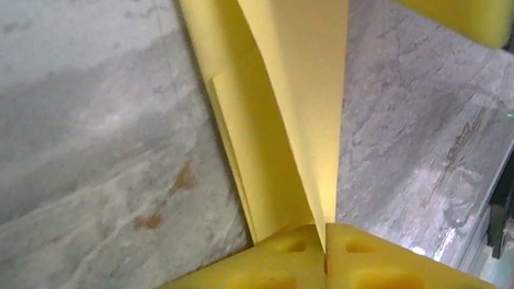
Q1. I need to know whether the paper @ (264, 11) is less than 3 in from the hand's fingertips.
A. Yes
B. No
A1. A

